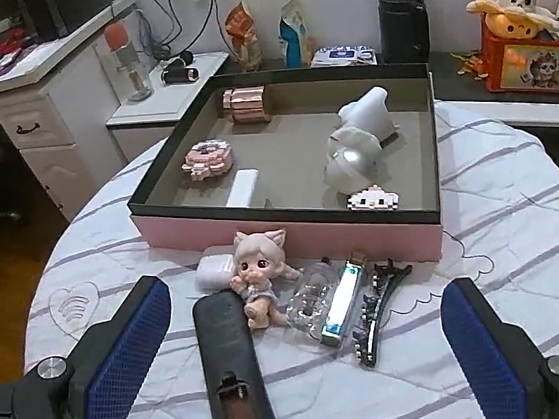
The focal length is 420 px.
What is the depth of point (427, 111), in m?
0.480
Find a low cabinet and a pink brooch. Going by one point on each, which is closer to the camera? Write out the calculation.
Low cabinet: at (521, 108), depth ≈ 95.5 cm
Pink brooch: at (208, 160), depth ≈ 44.1 cm
Depths: 44.1 < 95.5
Answer: pink brooch
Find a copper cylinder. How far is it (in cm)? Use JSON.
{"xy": [246, 104], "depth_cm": 50.0}
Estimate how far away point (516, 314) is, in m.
0.276
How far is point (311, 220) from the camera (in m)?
0.326
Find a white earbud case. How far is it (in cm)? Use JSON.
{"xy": [214, 271], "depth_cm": 34.6}
